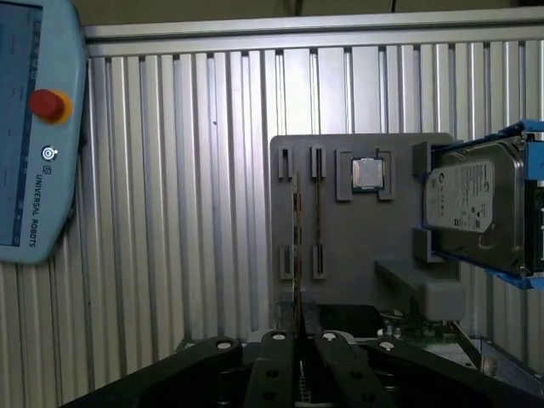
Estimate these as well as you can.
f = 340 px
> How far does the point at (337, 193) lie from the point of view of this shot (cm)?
36.9
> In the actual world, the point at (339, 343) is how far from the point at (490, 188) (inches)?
8.8
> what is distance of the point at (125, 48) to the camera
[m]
0.384
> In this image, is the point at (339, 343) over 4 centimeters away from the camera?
yep
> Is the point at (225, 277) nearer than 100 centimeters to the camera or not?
yep
